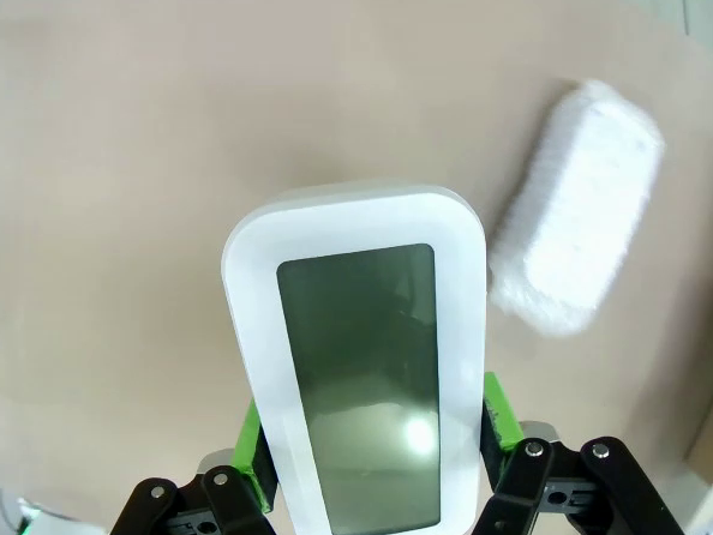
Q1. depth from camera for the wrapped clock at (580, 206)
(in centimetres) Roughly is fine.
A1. Estimated at 25 cm.

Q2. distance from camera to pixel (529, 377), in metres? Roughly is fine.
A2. 0.33 m from the camera.

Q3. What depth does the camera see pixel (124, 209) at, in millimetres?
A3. Its depth is about 280 mm.

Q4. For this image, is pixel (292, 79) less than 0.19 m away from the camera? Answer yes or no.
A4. no

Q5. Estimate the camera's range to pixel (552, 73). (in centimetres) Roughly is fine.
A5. Its depth is about 28 cm.

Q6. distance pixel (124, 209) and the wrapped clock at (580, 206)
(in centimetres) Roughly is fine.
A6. Estimated: 31 cm.

